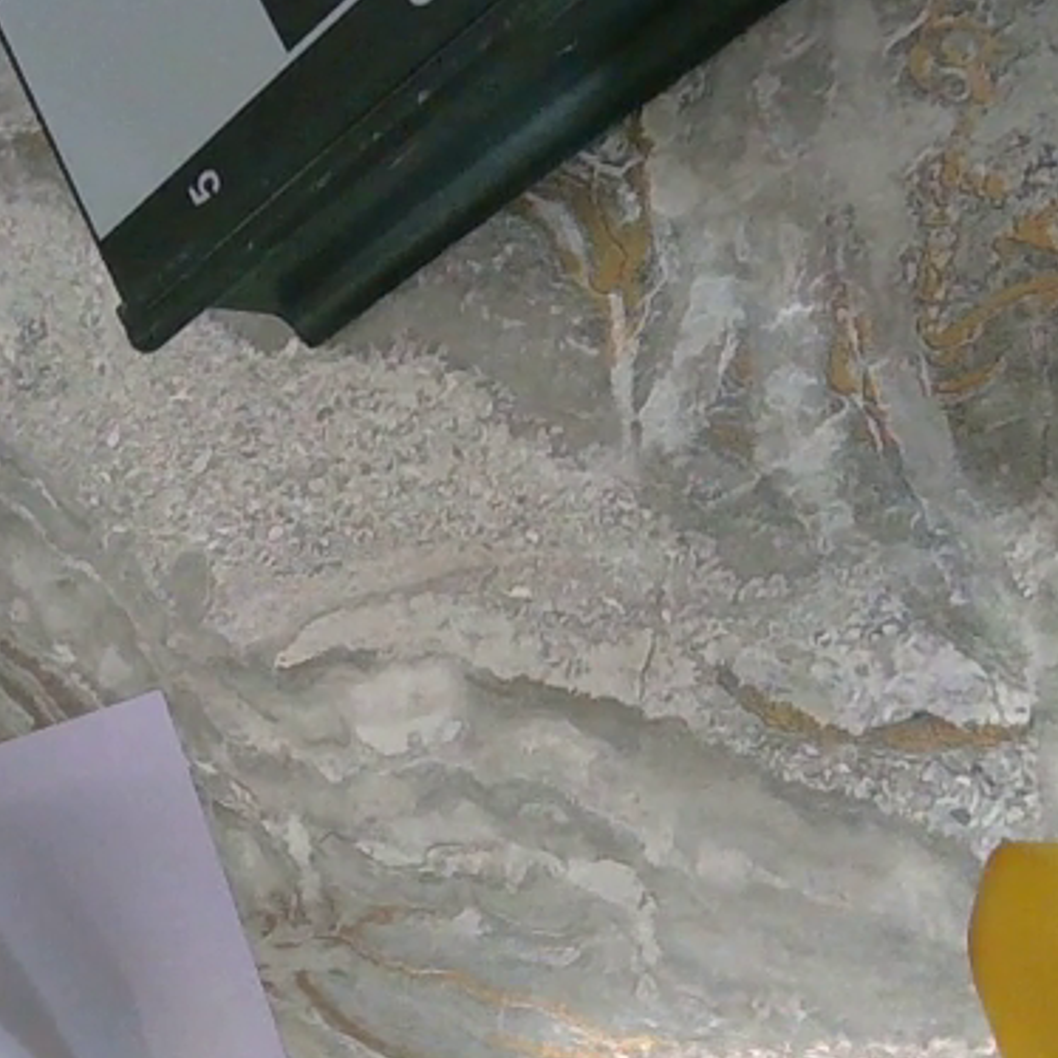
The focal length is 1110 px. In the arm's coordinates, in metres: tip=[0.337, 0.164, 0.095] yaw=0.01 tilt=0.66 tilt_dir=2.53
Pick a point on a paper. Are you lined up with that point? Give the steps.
Paper: at (83, 1008)
Spot straight below the gripper: (721, 693)
Error right in the image ≈ -0.139 m
Error up in the image ≈ -0.087 m
Image right, in the arm's axes = (cos(yaw), sin(yaw)) = (cos(0.01), sin(0.01)) = (1.000, 0.010)
Image up, in the arm's axes = (-sin(yaw), cos(yaw)) = (-0.010, 1.000)
Move = error right × image right + error up × image up = -0.139 × (1.000, 0.010) + (-0.087) × (-0.010, 1.000) = (-0.138, -0.088) m
Target = tip + move = (0.337, 0.164) + (-0.138, -0.088) = (0.199, 0.076) m
Length of the move = √((-0.138)² + (-0.088)²) = 0.164 m
Lined up (within 0.02 m)? 0.164 ≥ 0.02, so no
